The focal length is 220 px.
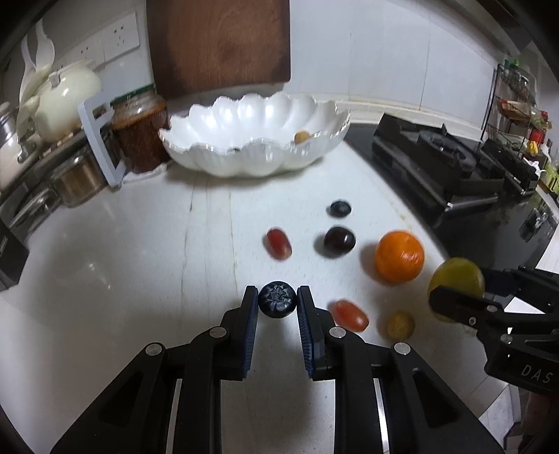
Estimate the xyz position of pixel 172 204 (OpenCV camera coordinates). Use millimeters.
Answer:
(-133, -41, 247)

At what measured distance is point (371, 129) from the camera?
0.388 m

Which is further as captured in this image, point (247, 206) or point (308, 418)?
point (247, 206)

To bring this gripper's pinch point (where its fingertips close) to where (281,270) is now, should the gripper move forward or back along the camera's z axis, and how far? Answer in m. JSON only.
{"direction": "forward", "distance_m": 0.049}

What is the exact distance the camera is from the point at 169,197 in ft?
0.843

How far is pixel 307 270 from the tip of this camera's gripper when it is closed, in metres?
0.055

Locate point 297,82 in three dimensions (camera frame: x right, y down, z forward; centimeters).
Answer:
(4.5, -33.4, 37.7)

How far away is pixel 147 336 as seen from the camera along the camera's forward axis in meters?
0.139

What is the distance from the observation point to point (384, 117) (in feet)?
0.982

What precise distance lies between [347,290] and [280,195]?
134 millimetres

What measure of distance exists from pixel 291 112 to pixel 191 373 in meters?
0.429

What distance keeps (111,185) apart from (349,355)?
0.379 metres

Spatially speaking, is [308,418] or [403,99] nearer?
[308,418]

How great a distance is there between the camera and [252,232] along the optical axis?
210 mm

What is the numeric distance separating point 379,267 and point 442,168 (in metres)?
0.179

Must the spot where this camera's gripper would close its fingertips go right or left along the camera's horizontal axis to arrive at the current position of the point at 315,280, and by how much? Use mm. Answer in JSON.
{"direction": "right", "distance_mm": 31}

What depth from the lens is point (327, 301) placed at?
0.159 metres

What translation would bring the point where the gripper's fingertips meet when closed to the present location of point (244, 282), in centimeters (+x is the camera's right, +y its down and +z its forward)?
(-2.7, 0.3, 4.3)

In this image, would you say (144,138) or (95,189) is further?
(95,189)

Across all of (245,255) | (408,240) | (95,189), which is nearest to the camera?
(408,240)

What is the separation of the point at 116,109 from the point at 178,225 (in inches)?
8.94

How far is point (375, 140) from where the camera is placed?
340 millimetres

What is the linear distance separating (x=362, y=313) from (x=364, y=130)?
1.268 feet

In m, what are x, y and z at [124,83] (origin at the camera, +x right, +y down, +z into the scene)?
(-0.320, -0.324, 0.276)

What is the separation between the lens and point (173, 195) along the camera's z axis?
0.850 ft

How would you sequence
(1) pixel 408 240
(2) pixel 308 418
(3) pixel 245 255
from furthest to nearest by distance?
(3) pixel 245 255, (1) pixel 408 240, (2) pixel 308 418

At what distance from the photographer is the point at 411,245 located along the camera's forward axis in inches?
5.83
